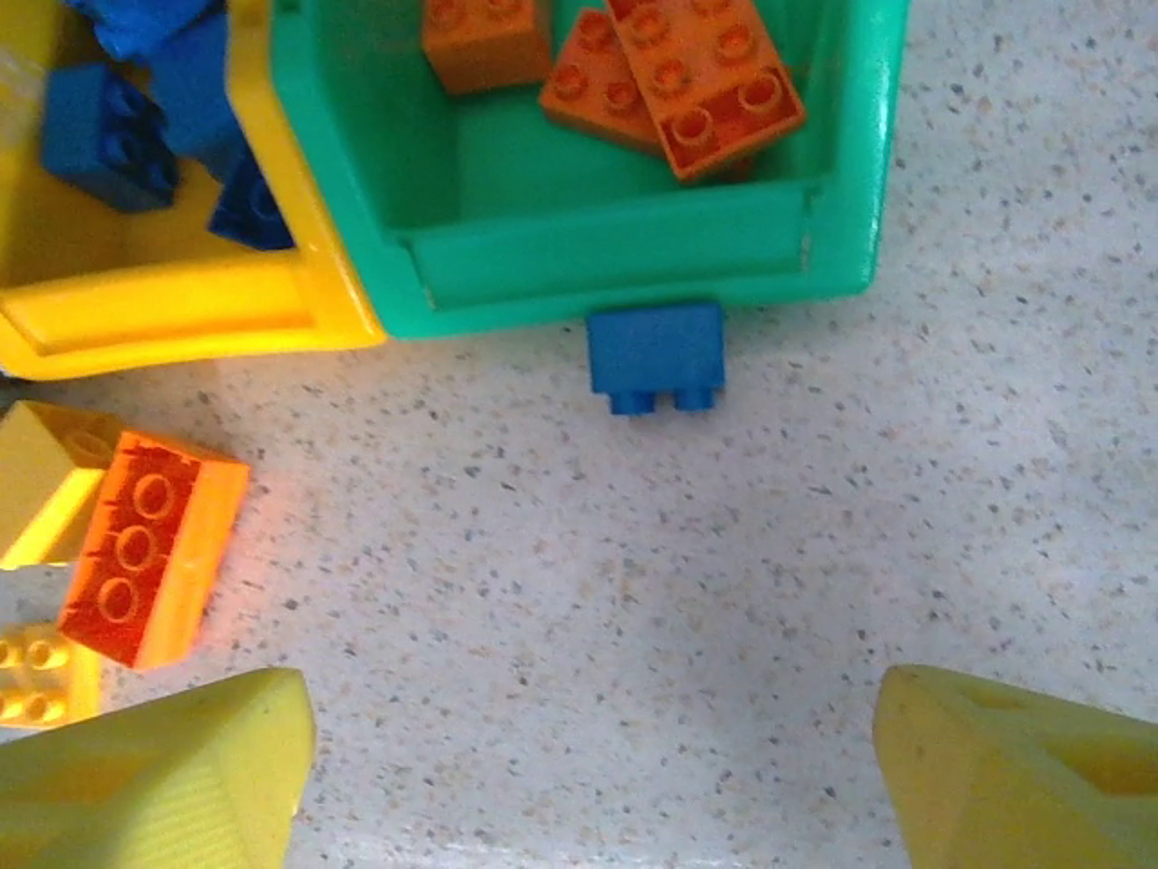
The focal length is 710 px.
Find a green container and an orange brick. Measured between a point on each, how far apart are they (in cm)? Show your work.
Green container: pixel (427, 167), depth: about 19.0 cm
Orange brick: pixel (721, 98), depth: about 16.5 cm
Gap in the image plane: about 7.4 cm
Depth gap = 19.0 - 16.5 = 2.5 cm
Distance = sqrt(gap in the image plane^2 + depth gap^2) = sqrt(7.4^2 + 2.5^2) = 7.8 cm
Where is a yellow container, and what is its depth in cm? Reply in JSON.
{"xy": [105, 290], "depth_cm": 18.7}
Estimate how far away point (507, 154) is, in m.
0.21
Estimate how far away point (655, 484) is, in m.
0.20
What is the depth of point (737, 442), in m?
0.19
